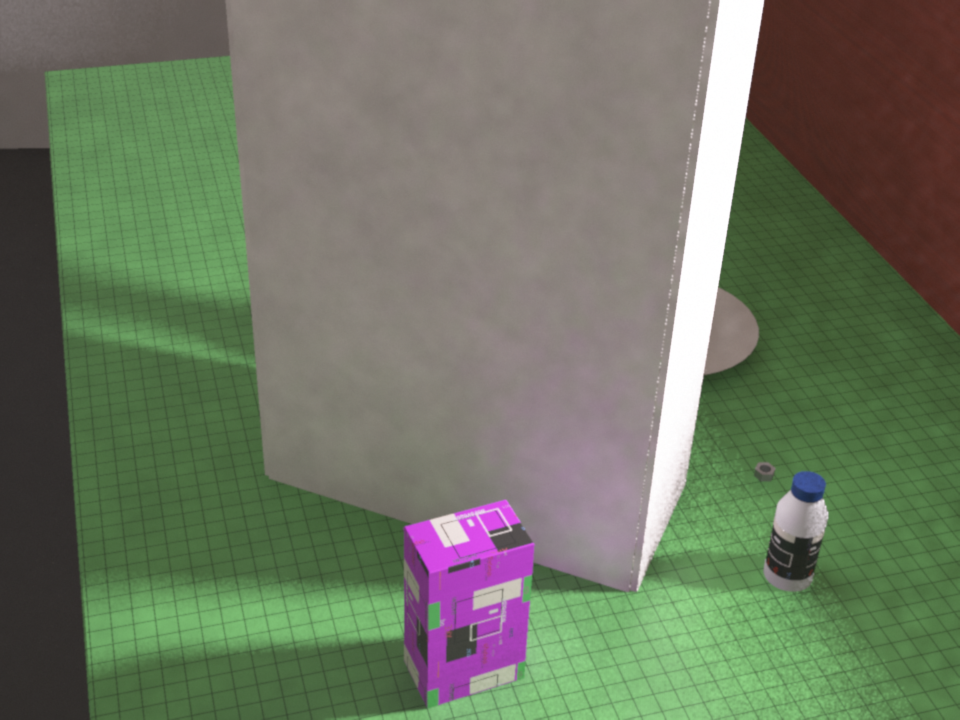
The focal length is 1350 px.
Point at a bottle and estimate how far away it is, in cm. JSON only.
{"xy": [797, 534], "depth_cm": 126.2}
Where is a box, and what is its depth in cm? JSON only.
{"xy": [466, 602], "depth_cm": 111.7}
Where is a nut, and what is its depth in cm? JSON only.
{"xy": [764, 472], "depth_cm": 143.0}
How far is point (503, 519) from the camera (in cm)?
113.1
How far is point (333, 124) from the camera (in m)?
1.133
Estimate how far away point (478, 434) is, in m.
1.261
